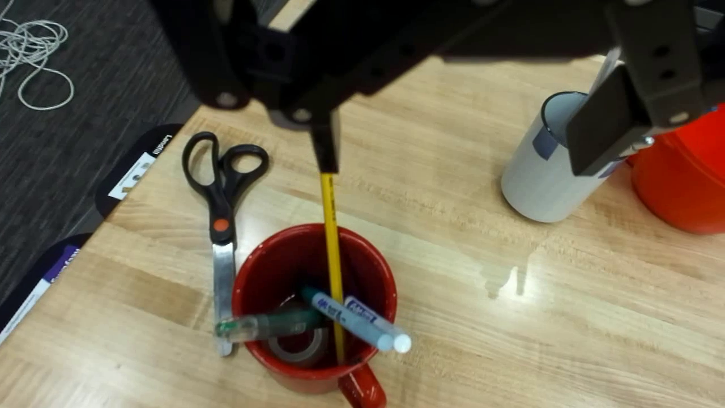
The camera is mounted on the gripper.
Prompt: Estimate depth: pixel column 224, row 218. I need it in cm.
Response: I'd say 32.7 centimetres.

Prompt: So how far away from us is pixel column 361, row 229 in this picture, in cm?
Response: It's 33.8 centimetres away.

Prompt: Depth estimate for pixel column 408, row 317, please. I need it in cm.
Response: The camera is 30.8 centimetres from pixel column 408, row 317.

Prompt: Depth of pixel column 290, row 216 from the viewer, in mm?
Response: Looks like 344 millimetres.

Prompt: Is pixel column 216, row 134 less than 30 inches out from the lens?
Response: yes

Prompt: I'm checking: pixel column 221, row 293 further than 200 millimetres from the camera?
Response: yes

